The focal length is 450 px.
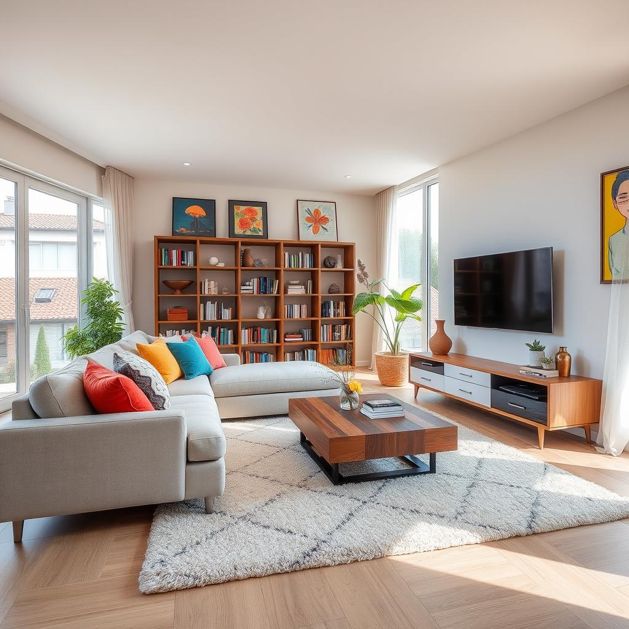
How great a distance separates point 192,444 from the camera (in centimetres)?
217

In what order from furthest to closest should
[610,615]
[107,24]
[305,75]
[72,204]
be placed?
1. [72,204]
2. [305,75]
3. [107,24]
4. [610,615]

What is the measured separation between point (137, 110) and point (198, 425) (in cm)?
281

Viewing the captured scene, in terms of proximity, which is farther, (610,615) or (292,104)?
(292,104)

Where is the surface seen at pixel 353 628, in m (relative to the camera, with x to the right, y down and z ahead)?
(0.13, 1.05, 1.50)

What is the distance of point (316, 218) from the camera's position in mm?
6668

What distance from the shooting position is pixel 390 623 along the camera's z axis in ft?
4.98

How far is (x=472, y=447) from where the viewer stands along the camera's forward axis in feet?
10.6

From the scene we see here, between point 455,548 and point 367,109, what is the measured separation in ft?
10.6

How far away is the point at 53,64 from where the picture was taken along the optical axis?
2.97 m

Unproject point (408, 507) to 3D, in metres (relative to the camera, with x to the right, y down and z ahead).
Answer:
(0.49, 1.00, 2.31)

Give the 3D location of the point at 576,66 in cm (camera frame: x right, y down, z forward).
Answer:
(172, -163, 293)

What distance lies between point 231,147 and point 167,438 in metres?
3.46

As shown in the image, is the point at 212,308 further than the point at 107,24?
Yes

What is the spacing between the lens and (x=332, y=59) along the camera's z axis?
2.90 m

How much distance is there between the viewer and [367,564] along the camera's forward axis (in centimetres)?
185

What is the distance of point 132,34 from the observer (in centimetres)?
261

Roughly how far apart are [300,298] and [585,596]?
5271 millimetres

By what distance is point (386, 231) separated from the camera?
6.47m

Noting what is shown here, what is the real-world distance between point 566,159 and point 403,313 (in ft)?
7.91

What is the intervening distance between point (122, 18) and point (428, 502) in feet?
10.2

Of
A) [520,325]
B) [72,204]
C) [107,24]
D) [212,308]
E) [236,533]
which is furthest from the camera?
[212,308]

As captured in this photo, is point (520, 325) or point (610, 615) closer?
point (610, 615)
